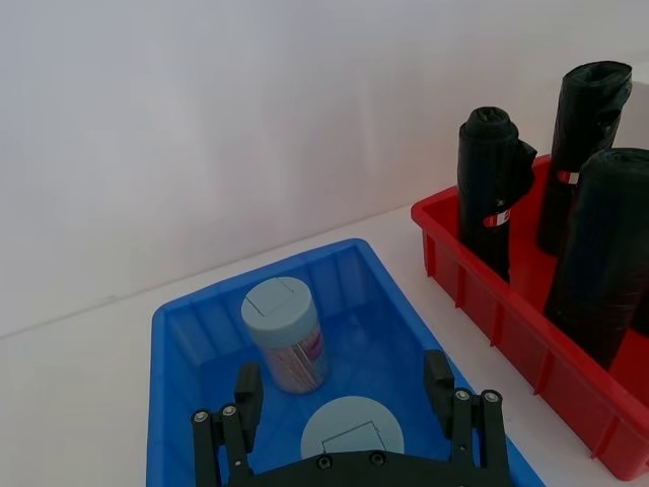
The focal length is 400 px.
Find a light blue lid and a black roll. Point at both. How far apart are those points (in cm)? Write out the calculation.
Light blue lid: at (278, 308), depth ≈ 26.2 cm
Black roll: at (494, 161), depth ≈ 26.0 cm
Difference across the image ≈ 17.1 cm
Depth difference = 26.2 - 26.0 = 0.2 cm
Distance = sqrt(difference across the image^2 + depth difference^2) = sqrt(17.1^2 + 0.2^2) = 17.1 cm
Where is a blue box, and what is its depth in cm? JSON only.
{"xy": [377, 339], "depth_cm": 32.9}
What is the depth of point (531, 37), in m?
0.414
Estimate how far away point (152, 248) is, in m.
0.403
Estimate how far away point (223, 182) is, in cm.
39.2
